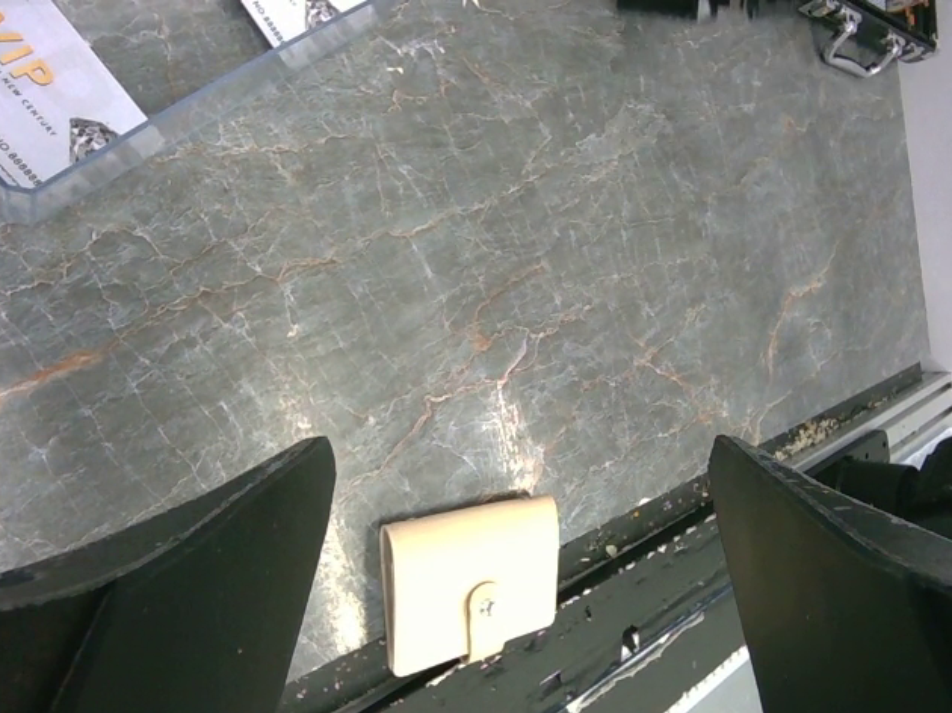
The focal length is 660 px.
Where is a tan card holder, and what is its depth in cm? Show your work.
Pixel: (472, 558)
Edge pixels: (457, 512), (487, 656)
Apparent size = sqrt((487 - 457)**2 + (656 - 512)**2) = 147 px
Actual size ~ 8.1 cm
Distance = focal length * actual size / apparent size = 660 * 8.1 / 147 = 36.4 cm
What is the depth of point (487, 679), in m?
0.371
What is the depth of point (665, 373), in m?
0.473
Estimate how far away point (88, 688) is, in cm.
6.5
